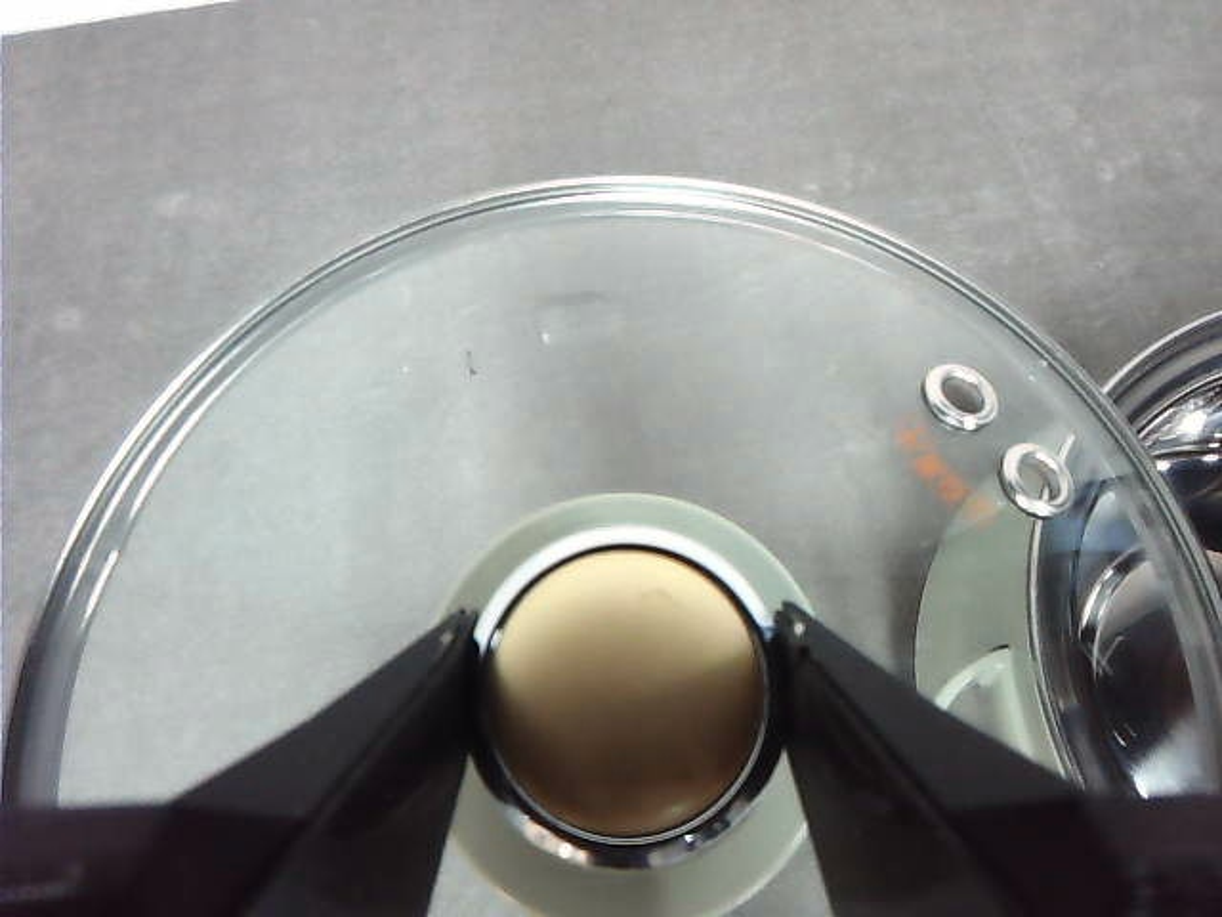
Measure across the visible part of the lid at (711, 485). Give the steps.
Physical span ≈ 21.5 cm
Edges: (96, 494), (1157, 479)
Span in pixels = sqrt((1157 - 96)^2 + (494 - 479)^2) = 1061 px
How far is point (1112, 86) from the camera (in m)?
0.502
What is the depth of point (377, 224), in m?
0.498
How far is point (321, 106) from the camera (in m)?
0.533
